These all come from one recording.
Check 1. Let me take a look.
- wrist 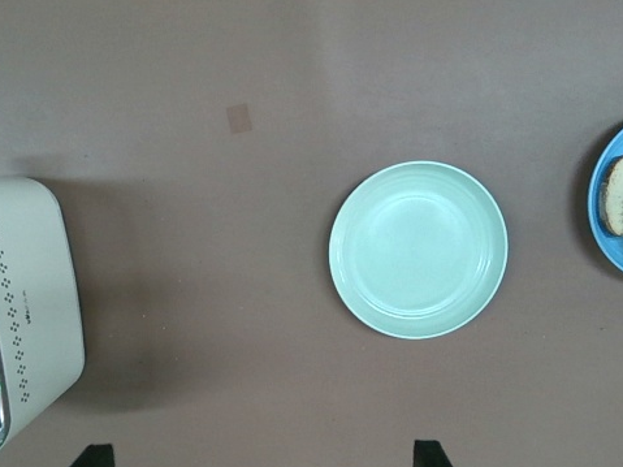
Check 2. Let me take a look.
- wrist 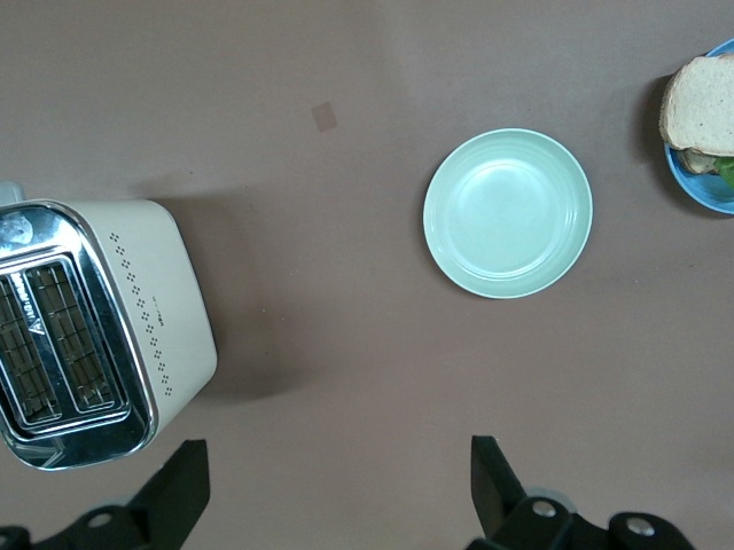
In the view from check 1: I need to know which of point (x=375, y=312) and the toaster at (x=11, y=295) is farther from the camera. Point (x=375, y=312)
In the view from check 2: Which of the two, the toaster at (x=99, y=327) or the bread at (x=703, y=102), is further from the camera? The bread
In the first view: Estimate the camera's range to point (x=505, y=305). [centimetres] 59.5 cm
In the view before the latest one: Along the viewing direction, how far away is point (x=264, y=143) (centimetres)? 56.8 cm
